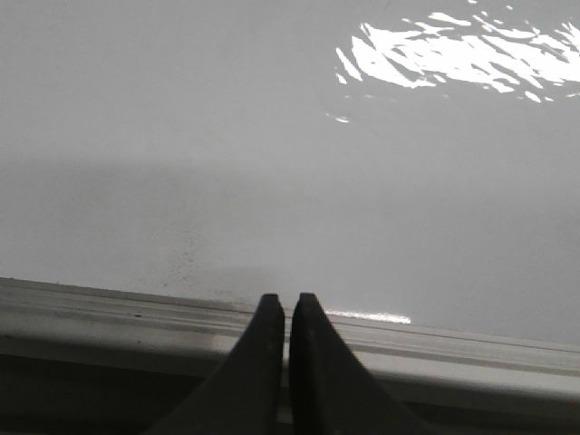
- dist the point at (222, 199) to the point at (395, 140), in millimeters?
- 79 millimeters
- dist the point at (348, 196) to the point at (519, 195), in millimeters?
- 74 millimeters
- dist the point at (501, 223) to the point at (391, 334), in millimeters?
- 69 millimeters
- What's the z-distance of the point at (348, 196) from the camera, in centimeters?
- 18.8 centimeters
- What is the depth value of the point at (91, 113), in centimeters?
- 18.9 centimeters
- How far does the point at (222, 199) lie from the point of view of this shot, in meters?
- 0.184 meters
